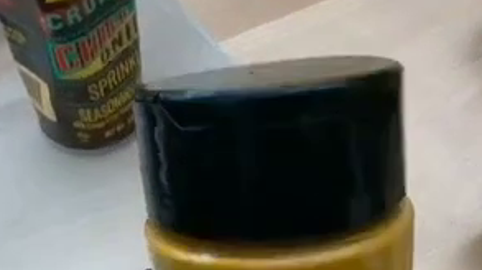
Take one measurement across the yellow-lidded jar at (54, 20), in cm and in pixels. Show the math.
True size ~ 4.9 cm
Edges: (4, 29), (135, 6)
Size in pixels = sqrt((135 - 4)**2 + (29 - 6)**2) = 133 px
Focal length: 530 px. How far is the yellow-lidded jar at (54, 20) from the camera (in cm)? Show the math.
Distance from the camera = focal length * true size / size in pixels = 530 * 4.9 / 133 = 19.5 cm
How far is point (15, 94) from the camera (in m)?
0.25
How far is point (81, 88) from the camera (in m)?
0.21
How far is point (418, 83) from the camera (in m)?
0.26
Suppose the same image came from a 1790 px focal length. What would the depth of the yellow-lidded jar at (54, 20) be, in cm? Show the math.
Distance from the camera = focal length * true size / size in pixels = 1790 * 4.9 / 133 = 65.9 cm
